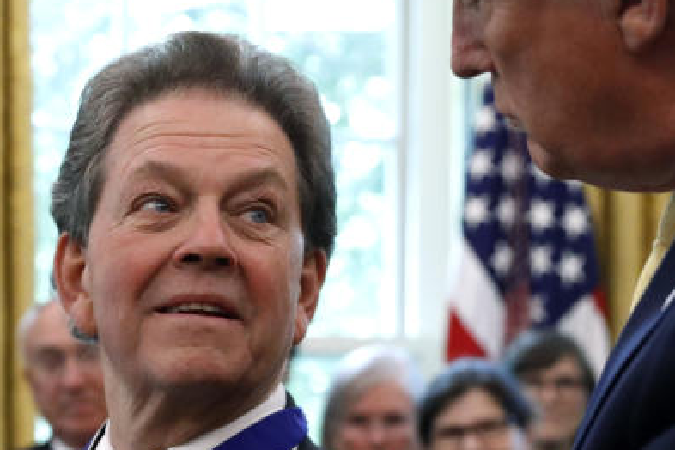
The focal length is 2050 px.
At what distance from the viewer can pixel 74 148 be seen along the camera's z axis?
231cm

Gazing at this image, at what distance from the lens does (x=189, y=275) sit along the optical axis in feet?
6.99

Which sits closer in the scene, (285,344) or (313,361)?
(285,344)

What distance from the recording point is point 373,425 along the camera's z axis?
561 centimetres

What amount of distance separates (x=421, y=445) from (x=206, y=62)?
3512 millimetres

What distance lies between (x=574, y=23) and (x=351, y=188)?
6.02 metres

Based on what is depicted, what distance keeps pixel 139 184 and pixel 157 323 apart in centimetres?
15

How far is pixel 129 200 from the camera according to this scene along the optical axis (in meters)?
2.19

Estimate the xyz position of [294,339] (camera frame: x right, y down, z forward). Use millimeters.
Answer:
(-48, 126, 2270)

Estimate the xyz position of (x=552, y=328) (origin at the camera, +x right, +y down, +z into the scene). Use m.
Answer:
(0.72, 0.35, 6.92)

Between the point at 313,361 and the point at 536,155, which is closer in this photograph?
the point at 536,155

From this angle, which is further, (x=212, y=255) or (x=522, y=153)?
(x=522, y=153)

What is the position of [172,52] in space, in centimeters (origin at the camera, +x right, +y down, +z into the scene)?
(-18, -19, 224)

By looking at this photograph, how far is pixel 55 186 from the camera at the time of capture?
2424 millimetres

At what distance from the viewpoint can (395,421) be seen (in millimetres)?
5611

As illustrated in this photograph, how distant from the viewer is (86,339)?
2.41 m

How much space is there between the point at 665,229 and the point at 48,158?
568 centimetres

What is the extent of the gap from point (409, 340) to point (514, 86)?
19.4ft

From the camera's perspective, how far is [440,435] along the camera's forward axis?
18.1 ft

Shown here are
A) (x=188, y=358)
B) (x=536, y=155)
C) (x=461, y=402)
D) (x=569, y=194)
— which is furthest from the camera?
(x=569, y=194)

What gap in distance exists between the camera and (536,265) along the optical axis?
23.1 ft

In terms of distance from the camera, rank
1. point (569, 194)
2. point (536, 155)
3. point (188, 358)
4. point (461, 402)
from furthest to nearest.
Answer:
point (569, 194), point (461, 402), point (188, 358), point (536, 155)

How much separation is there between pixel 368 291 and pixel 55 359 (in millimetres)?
2342
